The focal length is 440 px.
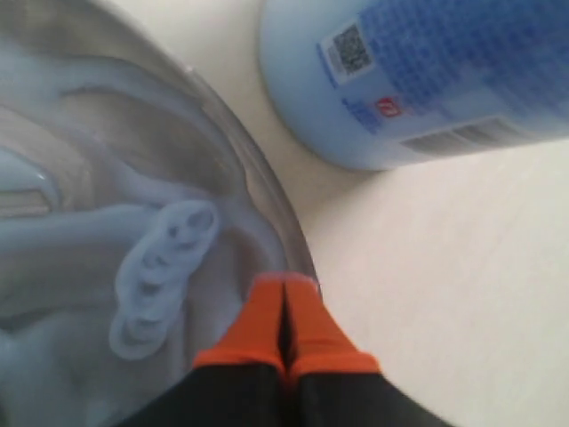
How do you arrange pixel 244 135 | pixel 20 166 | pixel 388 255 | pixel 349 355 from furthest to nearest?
pixel 388 255 > pixel 244 135 > pixel 20 166 > pixel 349 355

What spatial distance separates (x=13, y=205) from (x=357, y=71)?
0.097 meters

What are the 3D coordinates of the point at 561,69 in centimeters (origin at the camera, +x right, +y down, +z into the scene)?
(4.8, -2.1, 7.6)

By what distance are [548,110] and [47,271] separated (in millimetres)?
127

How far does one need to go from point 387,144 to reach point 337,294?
6.2cm

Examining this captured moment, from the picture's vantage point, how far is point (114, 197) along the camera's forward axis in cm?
12.9

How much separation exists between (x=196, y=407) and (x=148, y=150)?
0.089m

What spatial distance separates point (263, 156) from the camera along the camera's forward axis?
5.76 inches

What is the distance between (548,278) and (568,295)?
1.7cm

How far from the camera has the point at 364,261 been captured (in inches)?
6.61

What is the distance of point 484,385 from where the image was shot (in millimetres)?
192

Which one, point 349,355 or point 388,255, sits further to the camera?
point 388,255

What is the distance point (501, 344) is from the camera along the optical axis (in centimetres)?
19.8

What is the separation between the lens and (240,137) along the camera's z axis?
0.140 metres

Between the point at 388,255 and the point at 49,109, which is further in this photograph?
the point at 388,255

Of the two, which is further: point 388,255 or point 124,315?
point 388,255

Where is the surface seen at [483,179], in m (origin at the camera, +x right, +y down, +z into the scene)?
(0.090, -0.006, 0.199)

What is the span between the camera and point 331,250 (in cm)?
16.1

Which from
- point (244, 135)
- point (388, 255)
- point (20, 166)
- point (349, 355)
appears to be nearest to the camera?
point (349, 355)

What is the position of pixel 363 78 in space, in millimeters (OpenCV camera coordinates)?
(20, -29, 110)

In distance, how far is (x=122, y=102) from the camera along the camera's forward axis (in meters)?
0.130

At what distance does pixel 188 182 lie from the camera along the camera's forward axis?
0.137 metres
